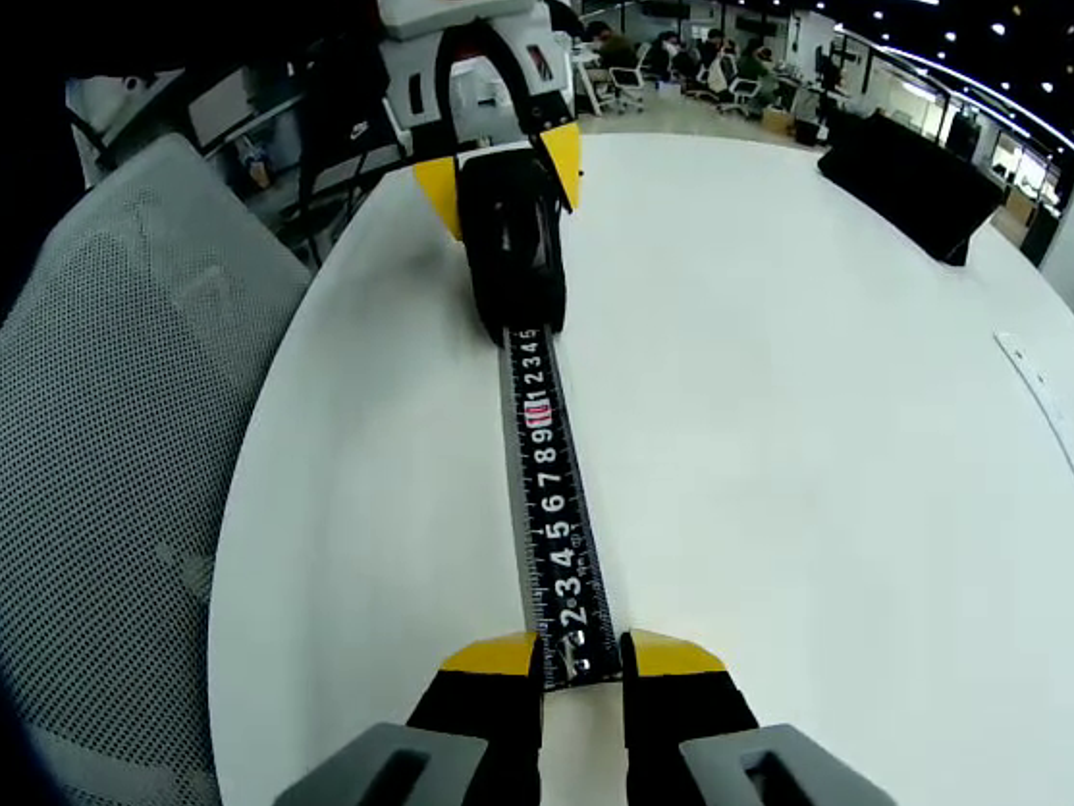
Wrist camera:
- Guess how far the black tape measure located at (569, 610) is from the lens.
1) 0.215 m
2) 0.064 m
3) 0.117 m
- 3)
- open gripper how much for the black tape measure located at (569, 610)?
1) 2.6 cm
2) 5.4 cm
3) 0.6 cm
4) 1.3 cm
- 1)
